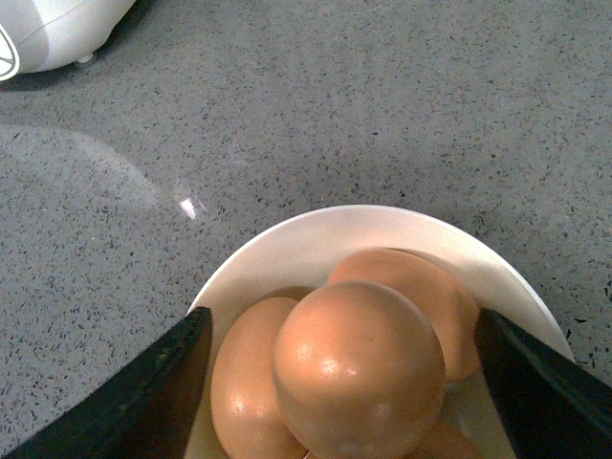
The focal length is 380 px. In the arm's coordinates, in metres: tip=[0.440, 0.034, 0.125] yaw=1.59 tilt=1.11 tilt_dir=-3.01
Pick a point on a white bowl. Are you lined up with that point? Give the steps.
White bowl: at (292, 257)
Spot straight below the gripper: (336, 319)
Gap right in the picture ≈ -0.018 m
Gap up in the picture ≈ 0.033 m
Picture right, in the arm's axes = (cos(yaw), sin(yaw)) = (cos(1.59), sin(1.59)) = (-0.019, 1.000)
Picture up, in the arm's axes = (-sin(yaw), cos(yaw)) = (-1.000, -0.019)
Move = gap right * picture right + gap up * picture up = -0.018 * (-0.019, 1.000) + 0.033 * (-1.000, -0.019) = (-0.033, -0.019) m
Target = tip + move = (0.440, 0.034) + (-0.033, -0.019) = (0.407, 0.015) m
Distance to move = sqrt((-0.033)^2 + (-0.019)^2) = 0.038 m
Lined up (within 0.02 m)? 0.038 >= 0.02, so no
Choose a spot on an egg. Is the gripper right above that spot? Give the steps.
Egg: at (358, 368)
Spot straight below the gripper: (336, 319)
Gap right in the picture ≈ 0.007 m
Gap up in the picture ≈ -0.016 m
Picture right, in the arm's axes = (cos(yaw), sin(yaw)) = (cos(1.59), sin(1.59)) = (-0.019, 1.000)
Picture up, in the arm's axes = (-sin(yaw), cos(yaw)) = (-1.000, -0.019)
Move = gap right * picture right + gap up * picture up = 0.007 * (-0.019, 1.000) + (-0.016) * (-1.000, -0.019) = (0.016, 0.007) m
Target = tip + move = (0.440, 0.034) + (0.016, 0.007) = (0.456, 0.041) m
Distance to move = sqrt(0.016^2 + 0.007^2) = 0.017 m
Lined up (within 0.02 m)? 0.017 < 0.02, so yes
